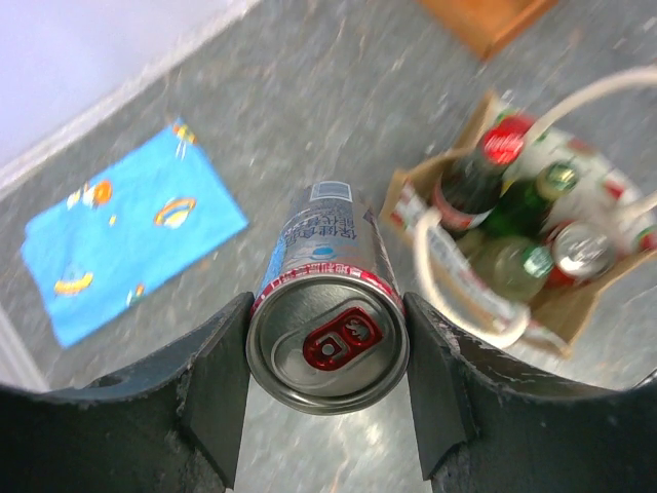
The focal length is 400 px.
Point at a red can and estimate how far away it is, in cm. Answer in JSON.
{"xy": [582, 251], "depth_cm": 37.2}
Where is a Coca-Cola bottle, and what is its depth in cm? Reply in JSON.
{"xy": [468, 187], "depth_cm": 32.4}
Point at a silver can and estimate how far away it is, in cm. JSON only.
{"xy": [326, 339], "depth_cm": 12.3}
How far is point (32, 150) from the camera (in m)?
0.560
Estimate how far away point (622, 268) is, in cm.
34.9
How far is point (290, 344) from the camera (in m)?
0.124
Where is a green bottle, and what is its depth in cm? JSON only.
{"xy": [520, 213], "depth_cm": 37.5}
